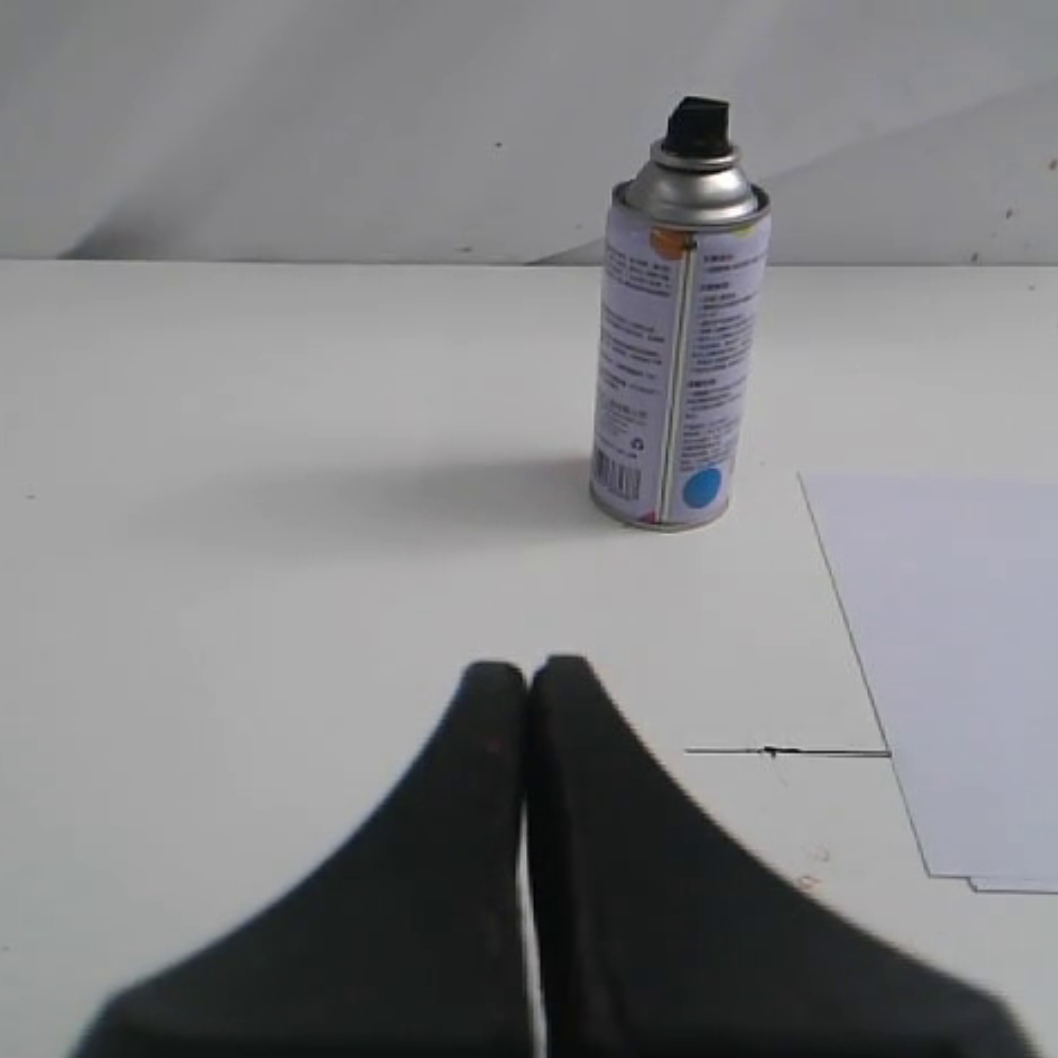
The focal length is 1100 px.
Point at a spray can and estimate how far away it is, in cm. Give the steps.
Position in the image: (689, 225)
Edge pixels: (643, 524), (708, 99)
Span in the image = √((708 - 643)² + (524 - 99)²) = 430 px
Real span ≈ 16.4 cm
Depth = focal length · real span / span in the image = 1100 · 16.4 / 430 = 42.0 cm
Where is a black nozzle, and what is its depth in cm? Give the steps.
Position in the image: (698, 122)
Edge pixels: (697, 97), (697, 158)
Span in the image = 158 - 97 = 61 px
Real span ≈ 2.1 cm
Depth = focal length · real span / span in the image = 1100 · 2.1 / 61 = 37.9 cm
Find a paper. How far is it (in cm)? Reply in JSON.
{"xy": [1047, 628], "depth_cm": 40.4}
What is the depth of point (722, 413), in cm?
42.9
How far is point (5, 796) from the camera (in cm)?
33.7
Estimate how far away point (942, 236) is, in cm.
67.3
